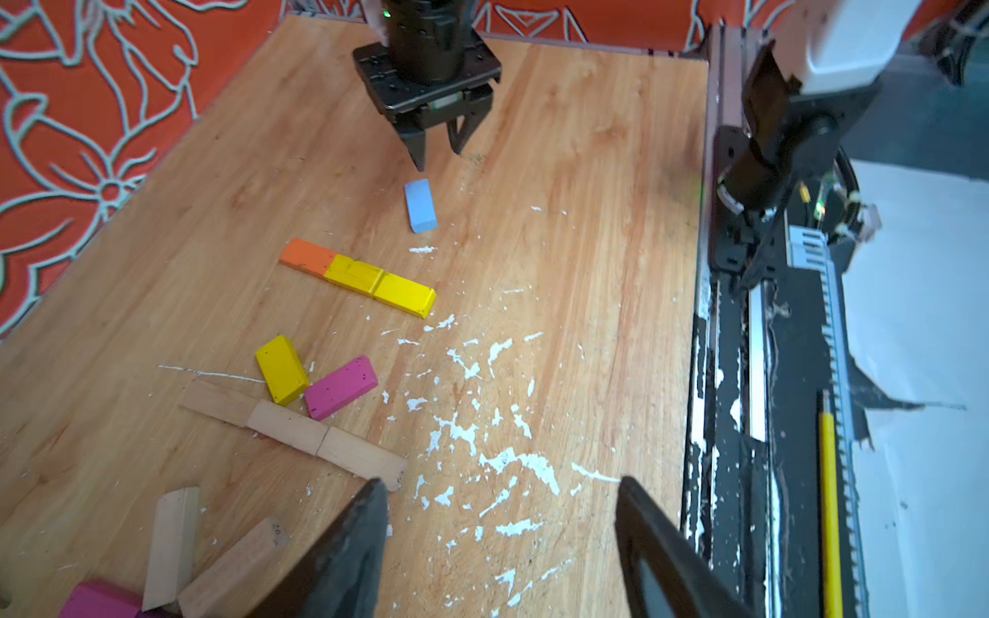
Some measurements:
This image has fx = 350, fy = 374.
Along where the gripper points, the separation between its tips and the short yellow block @ (348, 273) is 28.1 cm.
Your fingertips get to the light blue block @ (417, 189) if you move the hand 9.8 cm left, 1.1 cm up and 35.8 cm forward.
Distance from the fingertips to the orange block @ (304, 256): 37.8 cm.
The TCP must translate sideways to align with the short yellow block @ (348, 273), by 16.3 cm left.
In the photo, the magenta block @ (352, 380) is found to the left of the gripper.
The forward distance from the fingertips along the tool axis to the magenta block @ (352, 380) is 19.3 cm.
